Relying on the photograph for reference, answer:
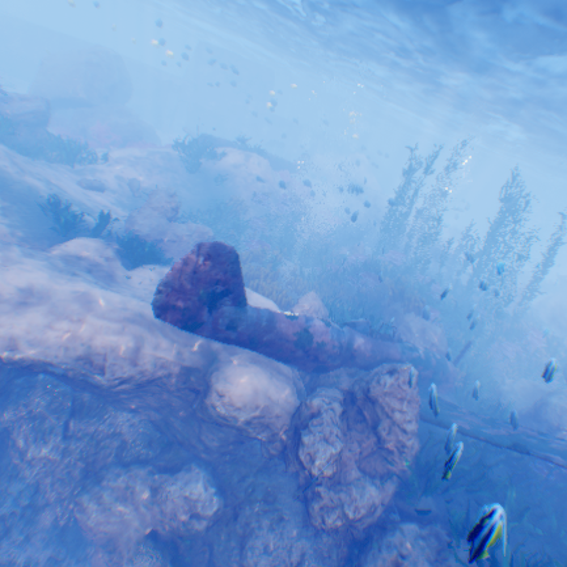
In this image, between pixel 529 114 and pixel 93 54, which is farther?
pixel 93 54

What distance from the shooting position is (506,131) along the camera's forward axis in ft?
112

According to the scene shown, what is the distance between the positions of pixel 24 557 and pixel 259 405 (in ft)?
18.9

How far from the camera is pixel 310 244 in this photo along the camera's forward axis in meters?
23.6

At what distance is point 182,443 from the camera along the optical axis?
37.2 ft

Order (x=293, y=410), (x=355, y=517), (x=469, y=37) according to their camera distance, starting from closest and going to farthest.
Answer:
(x=355, y=517) < (x=293, y=410) < (x=469, y=37)

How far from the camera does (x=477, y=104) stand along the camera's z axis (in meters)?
28.5

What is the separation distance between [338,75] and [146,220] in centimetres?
3501

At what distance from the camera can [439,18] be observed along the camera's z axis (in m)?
16.2

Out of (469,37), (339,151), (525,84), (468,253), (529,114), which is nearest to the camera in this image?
(468,253)

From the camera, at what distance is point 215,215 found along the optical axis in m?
21.8

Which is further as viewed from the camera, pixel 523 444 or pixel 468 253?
pixel 468 253

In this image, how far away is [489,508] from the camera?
449 centimetres

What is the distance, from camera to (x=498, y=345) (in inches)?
773

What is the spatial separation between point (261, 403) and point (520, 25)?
616 inches

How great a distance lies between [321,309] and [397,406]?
5.01 metres

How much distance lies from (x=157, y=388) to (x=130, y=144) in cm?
2189

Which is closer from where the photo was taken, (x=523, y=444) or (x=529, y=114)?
(x=523, y=444)

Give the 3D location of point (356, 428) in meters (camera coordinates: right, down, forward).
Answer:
(1.71, 3.23, 9.79)

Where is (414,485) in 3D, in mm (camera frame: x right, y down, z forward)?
(2900, 4333, 9428)

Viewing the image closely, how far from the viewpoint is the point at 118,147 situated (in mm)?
26522

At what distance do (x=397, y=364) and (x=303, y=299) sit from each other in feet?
15.2

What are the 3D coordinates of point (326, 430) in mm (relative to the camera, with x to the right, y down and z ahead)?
(908, 2853, 8655)
